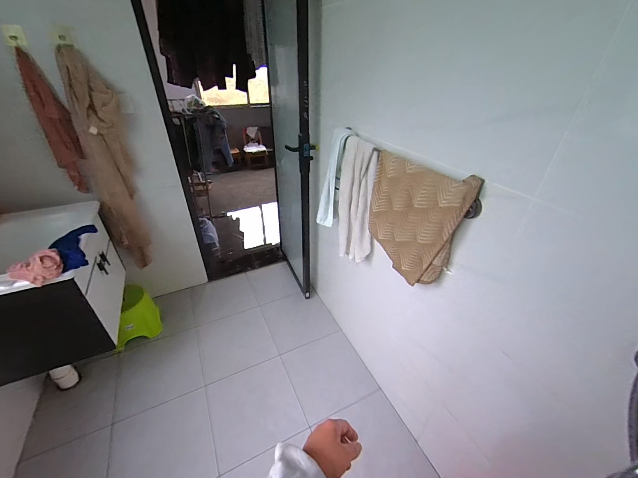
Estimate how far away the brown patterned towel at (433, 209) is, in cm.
81.4
